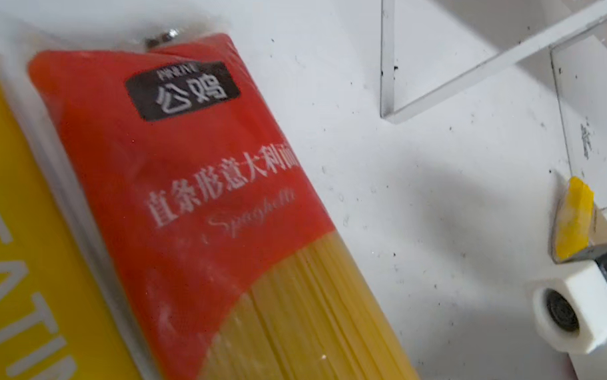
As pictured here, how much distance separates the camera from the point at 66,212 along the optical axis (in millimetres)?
193

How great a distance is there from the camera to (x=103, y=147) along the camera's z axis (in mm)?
173

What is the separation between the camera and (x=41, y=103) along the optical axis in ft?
0.65

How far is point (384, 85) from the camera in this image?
314mm

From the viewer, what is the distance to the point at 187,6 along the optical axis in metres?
0.24

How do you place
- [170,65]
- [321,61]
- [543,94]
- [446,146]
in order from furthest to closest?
1. [543,94]
2. [446,146]
3. [321,61]
4. [170,65]

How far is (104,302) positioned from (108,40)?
108 mm

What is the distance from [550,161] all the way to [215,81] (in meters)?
0.38

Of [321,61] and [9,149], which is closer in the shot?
[9,149]

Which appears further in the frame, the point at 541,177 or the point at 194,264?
the point at 541,177

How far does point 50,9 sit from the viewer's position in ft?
0.68

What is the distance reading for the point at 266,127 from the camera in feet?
0.67

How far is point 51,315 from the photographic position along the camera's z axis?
0.531 feet

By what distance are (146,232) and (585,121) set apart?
550 mm

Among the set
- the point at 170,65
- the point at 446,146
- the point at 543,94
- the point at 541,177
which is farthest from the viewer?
the point at 543,94

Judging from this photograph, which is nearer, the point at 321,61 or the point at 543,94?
the point at 321,61

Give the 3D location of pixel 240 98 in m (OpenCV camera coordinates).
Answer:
(-0.026, -0.038, 0.202)

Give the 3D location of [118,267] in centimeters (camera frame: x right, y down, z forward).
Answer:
(-6.2, 2.4, 17.4)

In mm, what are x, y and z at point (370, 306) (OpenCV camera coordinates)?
(29, 45, 192)

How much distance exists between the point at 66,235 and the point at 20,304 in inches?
1.08

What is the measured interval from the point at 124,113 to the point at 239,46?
0.10 meters

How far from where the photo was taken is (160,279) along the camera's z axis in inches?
6.70

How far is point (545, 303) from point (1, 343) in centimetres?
20.4
